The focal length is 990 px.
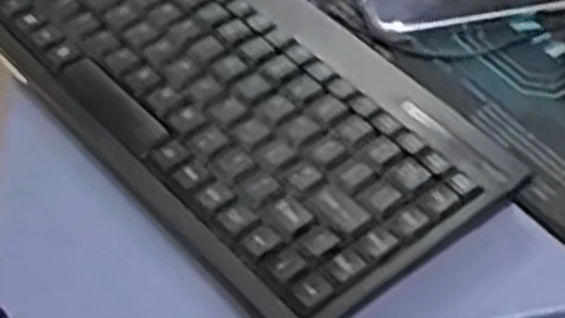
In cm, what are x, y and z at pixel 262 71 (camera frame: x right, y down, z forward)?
(-1.0, -4.4, 50.2)

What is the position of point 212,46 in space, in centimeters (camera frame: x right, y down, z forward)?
(-3.6, -5.8, 51.7)

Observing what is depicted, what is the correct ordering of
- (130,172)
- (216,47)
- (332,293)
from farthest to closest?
1. (216,47)
2. (130,172)
3. (332,293)

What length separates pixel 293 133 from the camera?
47.2 cm

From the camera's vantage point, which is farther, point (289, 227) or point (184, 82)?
point (184, 82)

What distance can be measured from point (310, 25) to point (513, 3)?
0.14 m

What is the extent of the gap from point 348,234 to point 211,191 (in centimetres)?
6.7

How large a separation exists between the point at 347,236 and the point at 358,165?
0.04m

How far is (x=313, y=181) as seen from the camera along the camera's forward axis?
0.45m

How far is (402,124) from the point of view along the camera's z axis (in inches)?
18.58

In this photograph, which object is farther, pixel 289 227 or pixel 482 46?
pixel 482 46

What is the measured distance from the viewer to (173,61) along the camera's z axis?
510 millimetres

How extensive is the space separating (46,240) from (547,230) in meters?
0.23

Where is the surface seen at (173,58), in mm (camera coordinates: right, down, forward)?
(-55, -51, 511)

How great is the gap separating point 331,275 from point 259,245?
0.116 feet

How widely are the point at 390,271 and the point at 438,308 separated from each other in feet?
0.09

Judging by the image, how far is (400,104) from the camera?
48.1 cm

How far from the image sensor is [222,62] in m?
0.51

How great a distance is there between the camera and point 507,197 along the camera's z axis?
458mm

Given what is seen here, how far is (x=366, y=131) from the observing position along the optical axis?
46.8 cm

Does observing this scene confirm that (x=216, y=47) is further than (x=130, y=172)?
Yes

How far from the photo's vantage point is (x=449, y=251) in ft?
1.47

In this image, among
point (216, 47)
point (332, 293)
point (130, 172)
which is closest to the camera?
point (332, 293)
